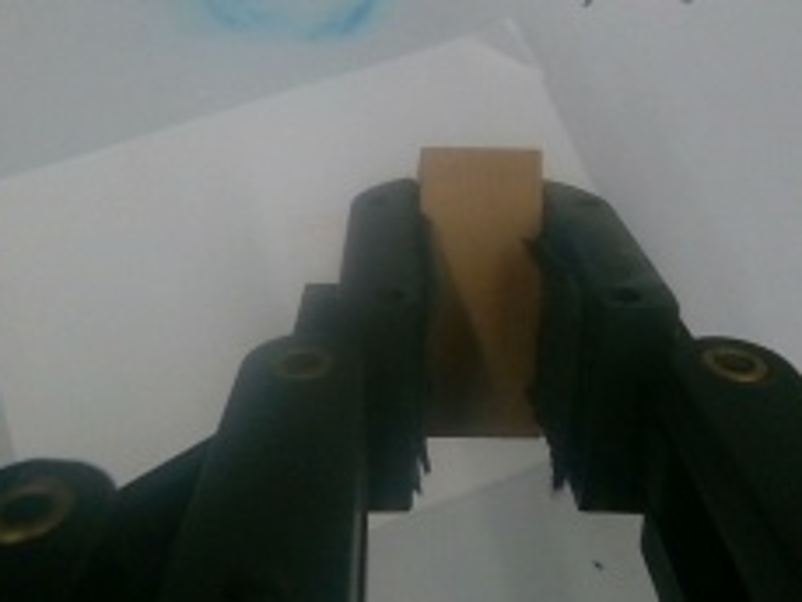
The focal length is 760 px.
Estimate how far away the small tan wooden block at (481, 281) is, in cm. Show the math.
Physical span ≈ 3.6 cm
Edges: (481, 152), (481, 435)
Span in pixels = 435 - 152 = 283 px
Depth = focal length * physical span / span in pixels = 760 * 3.6 / 283 = 9.7 cm
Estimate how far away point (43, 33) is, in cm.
19.3
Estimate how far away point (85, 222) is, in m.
0.18
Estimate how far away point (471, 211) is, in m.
0.10
